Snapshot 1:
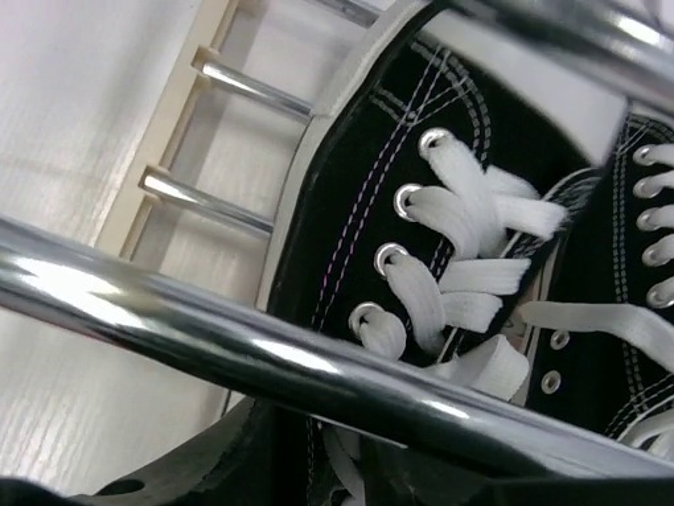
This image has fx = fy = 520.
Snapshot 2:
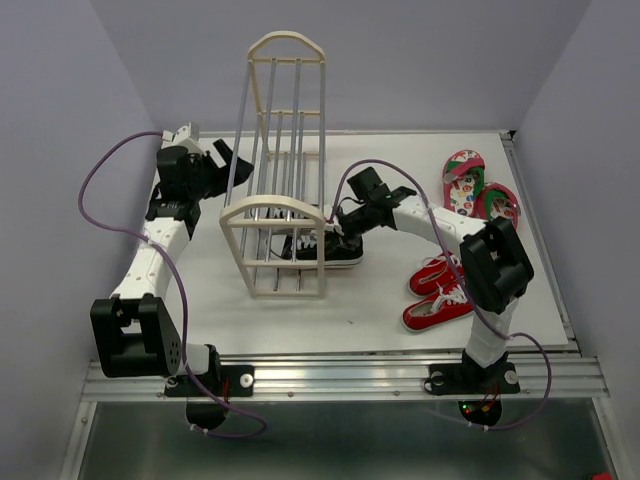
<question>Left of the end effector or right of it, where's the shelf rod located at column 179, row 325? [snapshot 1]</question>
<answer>left</answer>
